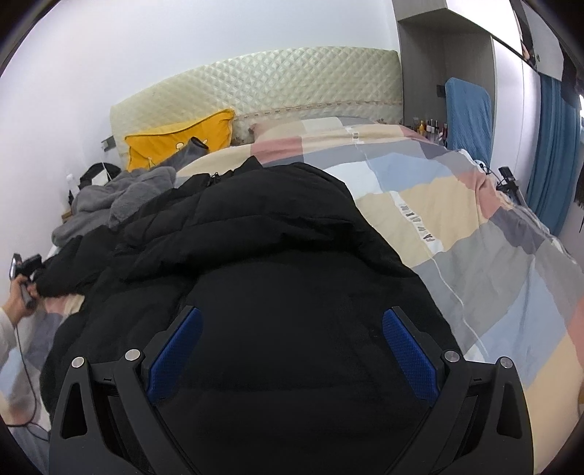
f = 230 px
(1) I want to know how far the black puffer jacket at pixel <263, 234> is from the camera. Use millimetres.
Solution: 279
(2) please estimate depth for the surface at <116, 197>
Use millimetres.
Solution: 557
(3) patchwork duvet visible?
Solution: Yes
